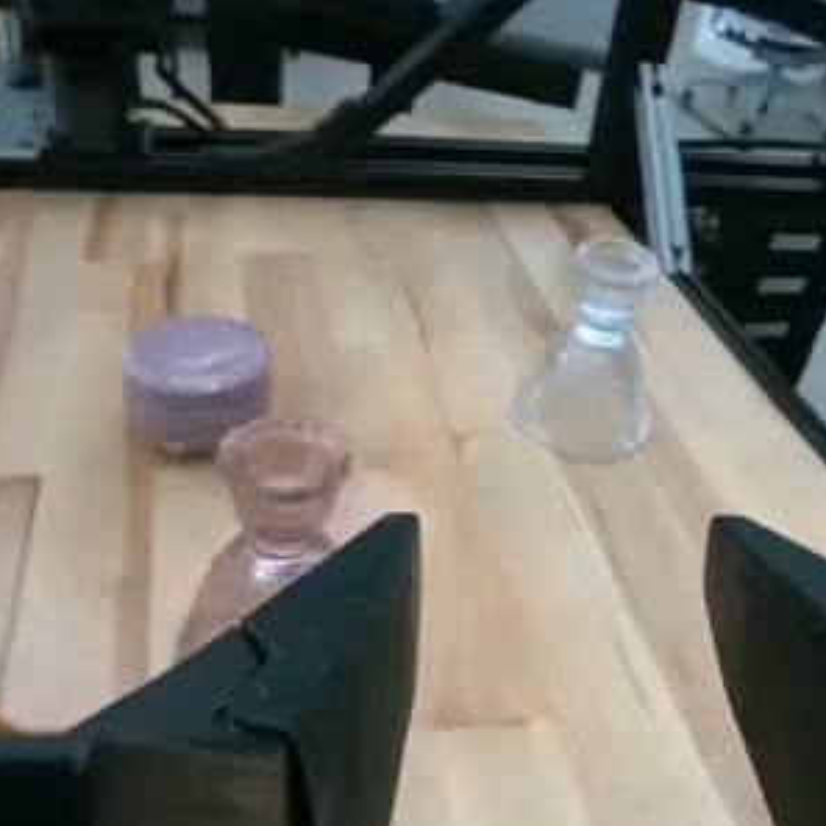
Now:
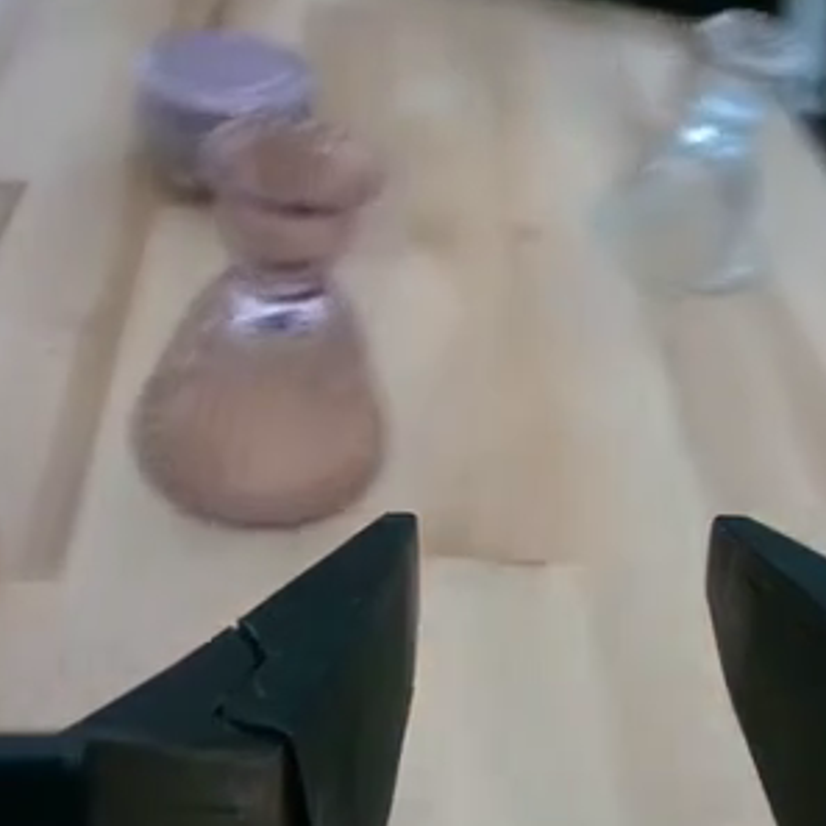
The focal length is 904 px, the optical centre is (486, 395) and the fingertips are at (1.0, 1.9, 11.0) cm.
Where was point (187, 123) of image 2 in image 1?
[173, 404]
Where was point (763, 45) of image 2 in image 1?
[627, 264]
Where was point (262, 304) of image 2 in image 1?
[271, 561]
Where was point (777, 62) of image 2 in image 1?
[639, 274]
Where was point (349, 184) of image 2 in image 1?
[327, 465]
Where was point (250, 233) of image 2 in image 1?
[257, 512]
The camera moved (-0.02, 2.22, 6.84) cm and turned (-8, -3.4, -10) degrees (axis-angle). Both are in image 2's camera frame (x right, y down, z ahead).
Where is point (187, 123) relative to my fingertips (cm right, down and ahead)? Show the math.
Match in image 1: (173, 404)
Lens distortion: small
With the camera's turn undone = (173, 404) rotated by (8, 3.4, 10) degrees = (242, 229)
Disparity in y = 229 - 123 = 106 px
Pixels from centre = 229 - 395 = -166 px
Depth = (focal length * move down - pixels from centre * move ahead) / disparity = (904 * 2.22 - (-166) * 6.84) / 106 = (2006.88 - (-1135.44)) / 106 = 3142.32 / 106 = 29.6 cm
Right of the camera = (x - centre x) * depth / focal length = (187 - 486) * 29.6 / 904 = -9.8 cm
Down from the camera = (y - centre y) * depth / focal length = (123 - 395) * 29.6 / 904 = -8.9 cm
Offset = (right, down, depth) - fingertips = (-9.8, -8.9, 29.6) - (1.0, 1.9, 11.0) = (-10.8, -10.8, 18.6) cm
Between the fingers? no
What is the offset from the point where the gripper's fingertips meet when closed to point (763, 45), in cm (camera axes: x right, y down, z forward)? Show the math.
Match in image 1: (627, 264)
Lens distortion: small
With the camera's turn undone = (627, 264) rotated by (8, 3.4, 10) degrees = (720, 163)
Disparity in y = 163 - 45 = 118 px
Pixels from centre = 163 - 395 = -232 px
Depth = (focal length * move down - pixels from centre * move ahead) / disparity = (904 * 2.22 - (-232) * 6.84) / 118 = (2006.88 - (-1586.88)) / 118 = 3593.76 / 118 = 30.5 cm
Right of the camera = (x - centre x) * depth / focal length = (763 - 486) * 30.5 / 904 = 9.3 cm
Down from the camera = (y - centre y) * depth / focal length = (45 - 395) * 30.5 / 904 = -11.8 cm
Offset = (right, down, depth) - fingertips = (9.3, -11.8, 30.5) - (1.0, 1.9, 11.0) = (8.3, -13.7, 19.5) cm
Between the fingers? no
